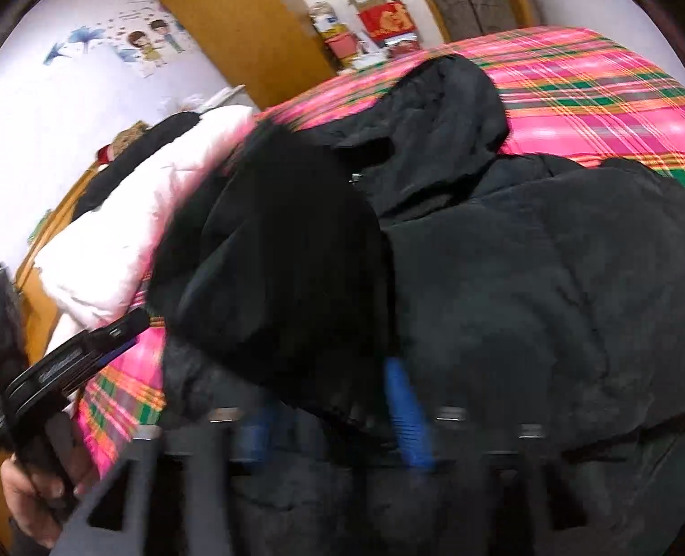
(1) distance from camera to the point at (x=295, y=464) (cm)? Answer in a sentence.
Solution: It's roughly 14.7 centimetres from the lens.
(2) depth check: the point at (x=179, y=134) vs the point at (x=520, y=402), which is farther
Answer in a sentence.
Solution: I'd go with the point at (x=179, y=134).
(3) Which one is deeper in the image, the point at (x=136, y=228) or the point at (x=526, y=288)? Tell me briefly.
Solution: The point at (x=136, y=228), by depth.
(4) Give me the depth of the point at (x=304, y=110). Report lengths in cm. Tell me briefly.
Solution: Somewhere near 73.8 centimetres.
